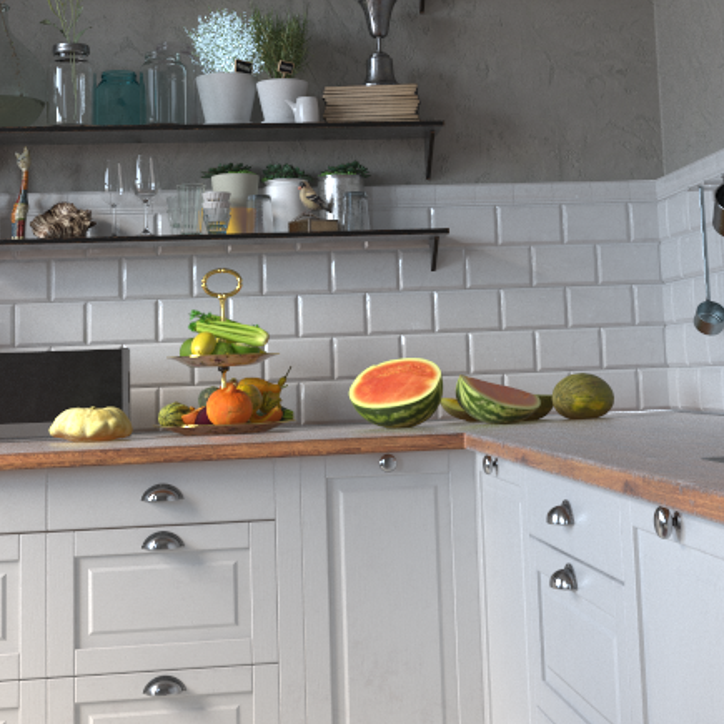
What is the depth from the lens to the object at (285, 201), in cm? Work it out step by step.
Edges: (285, 162), (285, 231)
True size across the line of sight ≈ 19.0 cm
Apparent size = 231 - 162 = 69 px
Focal length ≈ 1470 px
Distance from the camera = focal length * true size / apparent size = 1470 * 19.0 / 69 = 404.8 cm
